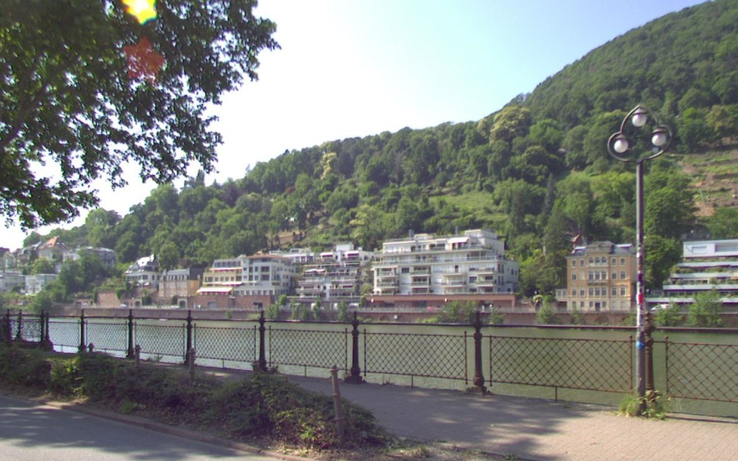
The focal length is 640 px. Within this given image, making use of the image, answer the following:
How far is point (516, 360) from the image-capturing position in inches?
389

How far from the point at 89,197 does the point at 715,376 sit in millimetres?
27433

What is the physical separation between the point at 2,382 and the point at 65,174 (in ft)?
55.9

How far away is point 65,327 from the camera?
1816 cm

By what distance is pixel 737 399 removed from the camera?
8148 mm

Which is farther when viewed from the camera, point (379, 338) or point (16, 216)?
point (16, 216)

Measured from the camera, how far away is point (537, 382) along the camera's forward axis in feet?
31.9

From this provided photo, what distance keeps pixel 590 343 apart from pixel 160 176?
18.1 m

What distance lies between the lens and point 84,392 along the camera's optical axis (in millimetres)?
9792

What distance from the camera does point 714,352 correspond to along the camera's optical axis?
841 cm

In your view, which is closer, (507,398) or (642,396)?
(642,396)

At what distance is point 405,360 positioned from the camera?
436 inches

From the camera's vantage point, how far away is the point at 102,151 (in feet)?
76.6

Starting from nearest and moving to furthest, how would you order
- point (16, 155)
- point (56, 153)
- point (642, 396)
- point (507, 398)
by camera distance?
point (642, 396)
point (507, 398)
point (56, 153)
point (16, 155)

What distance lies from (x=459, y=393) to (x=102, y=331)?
36.4 ft

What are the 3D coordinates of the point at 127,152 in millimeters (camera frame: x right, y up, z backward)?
(-8970, 2808, -23260)

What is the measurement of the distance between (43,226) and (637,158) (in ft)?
99.0

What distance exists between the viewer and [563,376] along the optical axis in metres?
9.51

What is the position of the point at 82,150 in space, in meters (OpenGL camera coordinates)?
(-11.61, 3.15, -25.24)

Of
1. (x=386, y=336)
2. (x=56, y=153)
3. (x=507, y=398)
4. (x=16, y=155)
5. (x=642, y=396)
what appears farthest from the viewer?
(x=16, y=155)

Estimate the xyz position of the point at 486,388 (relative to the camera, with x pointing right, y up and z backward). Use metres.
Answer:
(1.83, -2.41, -10.04)

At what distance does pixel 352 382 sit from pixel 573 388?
3905 mm

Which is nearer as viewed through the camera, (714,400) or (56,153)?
(714,400)
